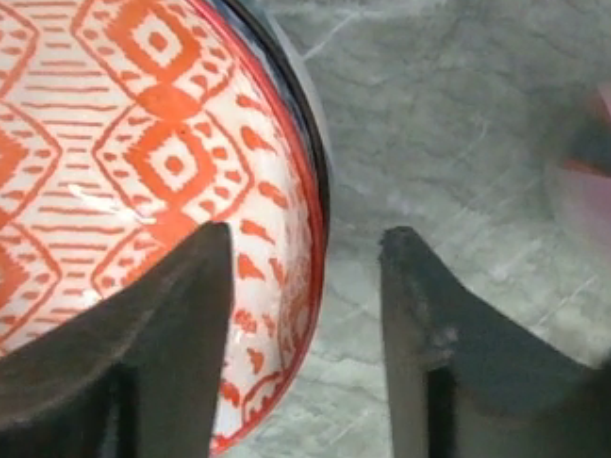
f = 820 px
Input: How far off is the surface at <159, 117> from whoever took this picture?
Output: 18.6 cm
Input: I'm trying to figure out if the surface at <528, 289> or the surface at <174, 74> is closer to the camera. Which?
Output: the surface at <174, 74>
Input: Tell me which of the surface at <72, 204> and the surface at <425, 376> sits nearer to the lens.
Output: the surface at <425, 376>
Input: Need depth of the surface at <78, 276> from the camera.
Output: 20.1 cm
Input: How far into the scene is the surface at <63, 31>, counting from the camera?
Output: 17.7 cm
